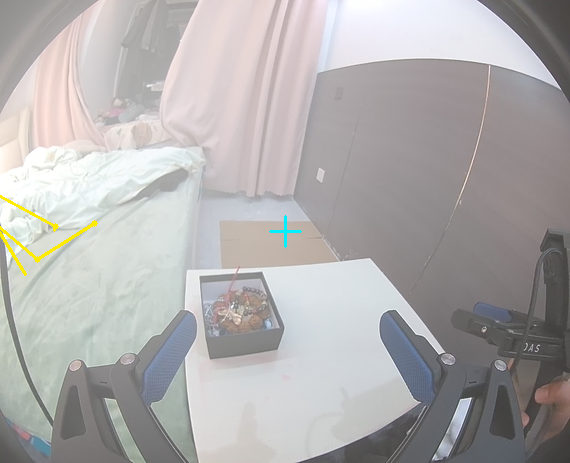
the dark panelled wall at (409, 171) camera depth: 76 cm.
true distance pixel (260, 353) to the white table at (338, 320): 15 cm.
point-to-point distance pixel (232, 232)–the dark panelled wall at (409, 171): 106 cm.
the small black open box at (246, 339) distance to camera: 26 cm.
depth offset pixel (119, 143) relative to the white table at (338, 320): 85 cm.
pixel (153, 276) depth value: 37 cm.
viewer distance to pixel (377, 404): 24 cm.
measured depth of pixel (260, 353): 29 cm.
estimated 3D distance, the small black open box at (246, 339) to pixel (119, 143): 187 cm.
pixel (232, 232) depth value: 136 cm.
